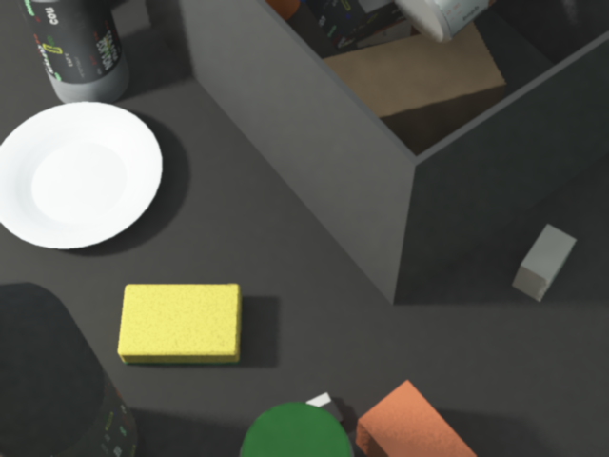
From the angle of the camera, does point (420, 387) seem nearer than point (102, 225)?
Yes

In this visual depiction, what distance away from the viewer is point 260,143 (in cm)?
83.3

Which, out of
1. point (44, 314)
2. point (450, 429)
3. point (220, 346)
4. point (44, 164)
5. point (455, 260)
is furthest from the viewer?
point (44, 164)

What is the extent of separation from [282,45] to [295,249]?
210 millimetres

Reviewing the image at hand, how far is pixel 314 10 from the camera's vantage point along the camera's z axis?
2.566 ft

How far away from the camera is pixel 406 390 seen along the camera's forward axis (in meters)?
0.67

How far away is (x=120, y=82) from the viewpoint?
2.864 ft

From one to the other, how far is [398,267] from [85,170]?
32.2 centimetres

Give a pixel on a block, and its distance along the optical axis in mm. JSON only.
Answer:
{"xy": [543, 262], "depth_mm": 742}

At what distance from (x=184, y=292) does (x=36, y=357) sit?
27.2cm

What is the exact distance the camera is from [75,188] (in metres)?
0.83

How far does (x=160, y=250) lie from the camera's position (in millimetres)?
799

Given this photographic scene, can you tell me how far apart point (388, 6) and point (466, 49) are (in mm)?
84

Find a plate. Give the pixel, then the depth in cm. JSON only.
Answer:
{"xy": [77, 174], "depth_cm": 83.6}

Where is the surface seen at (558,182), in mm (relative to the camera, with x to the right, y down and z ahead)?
(231, -42, 810)

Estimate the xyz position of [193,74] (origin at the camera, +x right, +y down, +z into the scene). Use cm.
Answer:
(-11.2, -15.5, 89.4)

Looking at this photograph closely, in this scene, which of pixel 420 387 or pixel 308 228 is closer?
pixel 420 387

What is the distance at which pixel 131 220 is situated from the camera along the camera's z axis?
79.1 centimetres

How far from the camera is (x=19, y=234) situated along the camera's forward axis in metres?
0.79
